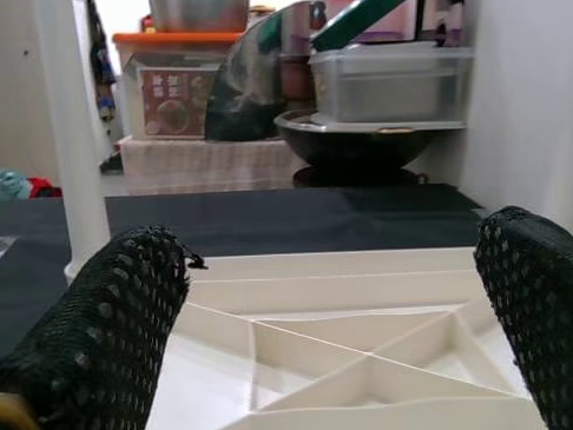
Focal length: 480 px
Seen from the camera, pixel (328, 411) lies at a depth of 0.260 metres.
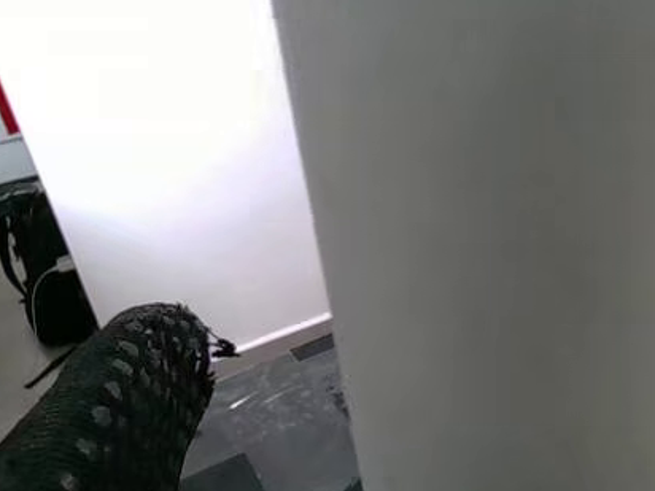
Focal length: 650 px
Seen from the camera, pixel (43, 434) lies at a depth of 0.063 metres.
